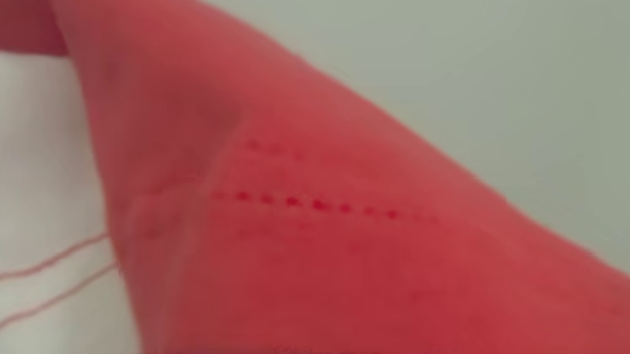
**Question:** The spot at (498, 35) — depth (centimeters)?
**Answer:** About 71.6 centimeters.

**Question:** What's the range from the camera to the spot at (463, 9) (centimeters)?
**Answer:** About 68.6 centimeters.

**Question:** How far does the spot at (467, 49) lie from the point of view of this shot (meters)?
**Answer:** About 0.707 meters.

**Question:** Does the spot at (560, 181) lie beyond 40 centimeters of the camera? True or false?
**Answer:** True.

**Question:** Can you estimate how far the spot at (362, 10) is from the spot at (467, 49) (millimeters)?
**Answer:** About 140 millimeters.

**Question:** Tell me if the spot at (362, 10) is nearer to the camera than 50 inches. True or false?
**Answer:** True.

